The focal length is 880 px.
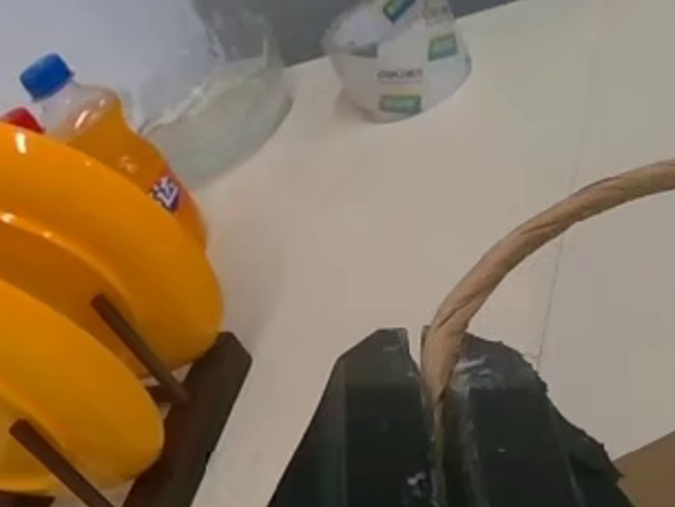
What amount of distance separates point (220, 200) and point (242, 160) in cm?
4.5

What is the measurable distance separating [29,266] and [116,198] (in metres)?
0.05

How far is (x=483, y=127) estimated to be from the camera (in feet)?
1.75

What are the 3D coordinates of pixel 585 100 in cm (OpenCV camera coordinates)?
(14.4, -8.9, 50.7)

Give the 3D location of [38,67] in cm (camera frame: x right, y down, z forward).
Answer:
(-17.1, -10.6, 50.3)

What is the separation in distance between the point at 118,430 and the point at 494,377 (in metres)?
0.31

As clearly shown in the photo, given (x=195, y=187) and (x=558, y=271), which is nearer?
(x=558, y=271)

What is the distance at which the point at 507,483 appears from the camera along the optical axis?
66 millimetres

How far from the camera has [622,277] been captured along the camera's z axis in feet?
1.27

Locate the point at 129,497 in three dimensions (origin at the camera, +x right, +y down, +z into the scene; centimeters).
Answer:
(-9.5, 11.2, 39.9)

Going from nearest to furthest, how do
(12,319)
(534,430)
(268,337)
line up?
(534,430) → (12,319) → (268,337)

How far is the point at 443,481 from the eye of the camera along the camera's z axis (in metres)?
0.07

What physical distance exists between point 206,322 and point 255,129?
26.2 cm

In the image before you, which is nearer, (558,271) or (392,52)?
(558,271)

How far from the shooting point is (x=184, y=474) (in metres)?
0.41

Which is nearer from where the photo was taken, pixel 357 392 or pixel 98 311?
pixel 357 392

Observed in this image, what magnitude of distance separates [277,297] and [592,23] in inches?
10.79

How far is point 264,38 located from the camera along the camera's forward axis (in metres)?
0.67

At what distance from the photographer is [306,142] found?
626 mm

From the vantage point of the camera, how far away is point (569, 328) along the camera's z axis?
0.38m

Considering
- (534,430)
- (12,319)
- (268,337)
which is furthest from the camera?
(268,337)

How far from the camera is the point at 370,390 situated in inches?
3.06

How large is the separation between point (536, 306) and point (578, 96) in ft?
0.57
